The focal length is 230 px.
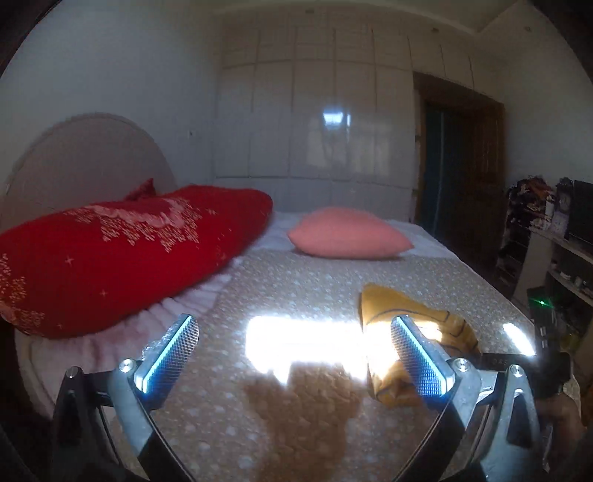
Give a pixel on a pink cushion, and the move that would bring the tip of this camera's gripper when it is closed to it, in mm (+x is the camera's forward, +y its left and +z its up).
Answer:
(348, 237), offset (585, -174, 68)

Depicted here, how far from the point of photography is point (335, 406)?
0.255 metres

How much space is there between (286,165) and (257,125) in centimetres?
54.4

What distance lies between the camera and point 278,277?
631mm

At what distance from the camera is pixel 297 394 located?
0.908 feet

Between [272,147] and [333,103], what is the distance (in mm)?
769

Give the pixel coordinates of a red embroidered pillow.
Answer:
[111, 256]

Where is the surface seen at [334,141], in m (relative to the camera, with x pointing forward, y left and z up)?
(2.050, -0.401, 1.047)

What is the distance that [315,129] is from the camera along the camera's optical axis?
2039mm

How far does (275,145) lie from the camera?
7.055ft

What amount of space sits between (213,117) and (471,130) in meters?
3.421

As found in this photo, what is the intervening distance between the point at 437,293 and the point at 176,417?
66.4 cm

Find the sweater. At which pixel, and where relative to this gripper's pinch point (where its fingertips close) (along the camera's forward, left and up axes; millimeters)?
(387, 303), offset (275, -180, -71)

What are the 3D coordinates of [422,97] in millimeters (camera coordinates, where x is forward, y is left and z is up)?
(2125, -1661, 1949)

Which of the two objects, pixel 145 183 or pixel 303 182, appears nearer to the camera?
pixel 145 183

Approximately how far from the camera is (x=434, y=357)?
73mm

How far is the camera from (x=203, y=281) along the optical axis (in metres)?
0.591

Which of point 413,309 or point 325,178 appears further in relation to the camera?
point 325,178

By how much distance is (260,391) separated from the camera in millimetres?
279

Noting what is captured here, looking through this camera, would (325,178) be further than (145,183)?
Yes
